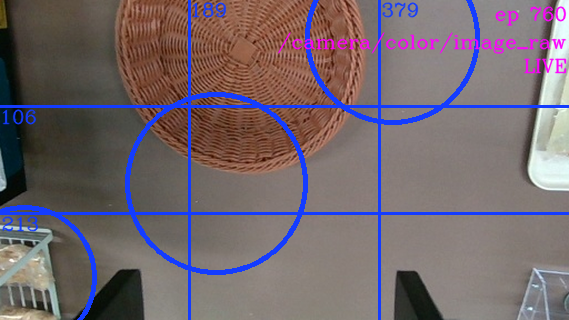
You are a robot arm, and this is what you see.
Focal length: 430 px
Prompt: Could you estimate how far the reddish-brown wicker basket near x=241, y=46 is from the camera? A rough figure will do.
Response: around 533 millimetres

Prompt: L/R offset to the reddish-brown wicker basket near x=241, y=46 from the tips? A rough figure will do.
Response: 64 millimetres left

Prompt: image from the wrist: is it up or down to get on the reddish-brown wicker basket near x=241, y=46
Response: up

